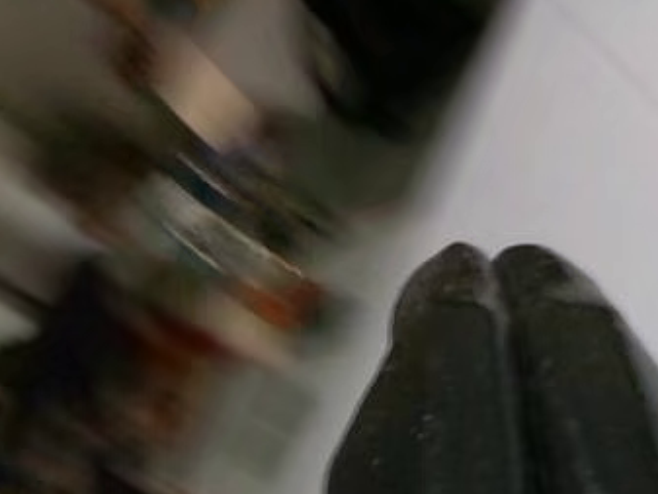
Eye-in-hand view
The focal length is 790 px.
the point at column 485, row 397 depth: 0.064 m
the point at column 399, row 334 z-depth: 0.076 m
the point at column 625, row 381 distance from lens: 0.063 m
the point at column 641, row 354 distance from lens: 0.068 m
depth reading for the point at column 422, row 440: 0.061 m
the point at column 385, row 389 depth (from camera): 0.069 m
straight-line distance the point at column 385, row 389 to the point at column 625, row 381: 0.020 m
